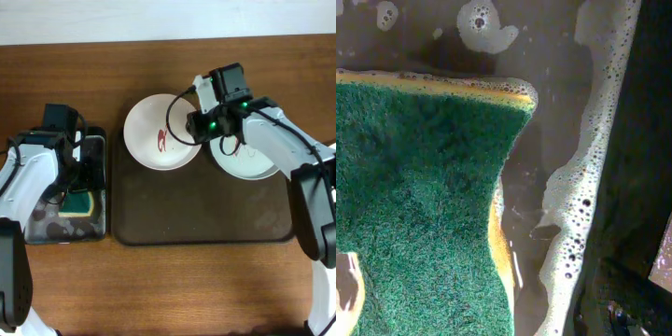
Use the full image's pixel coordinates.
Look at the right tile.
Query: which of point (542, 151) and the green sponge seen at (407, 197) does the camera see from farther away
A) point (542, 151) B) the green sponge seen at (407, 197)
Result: A) point (542, 151)
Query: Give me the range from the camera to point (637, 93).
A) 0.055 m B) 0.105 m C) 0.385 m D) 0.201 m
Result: B) 0.105 m
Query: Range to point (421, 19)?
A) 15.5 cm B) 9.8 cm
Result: B) 9.8 cm
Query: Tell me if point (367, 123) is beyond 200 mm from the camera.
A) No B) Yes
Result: A) No
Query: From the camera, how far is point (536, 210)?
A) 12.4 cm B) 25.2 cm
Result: A) 12.4 cm
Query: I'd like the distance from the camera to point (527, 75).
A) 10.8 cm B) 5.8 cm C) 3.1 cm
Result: A) 10.8 cm
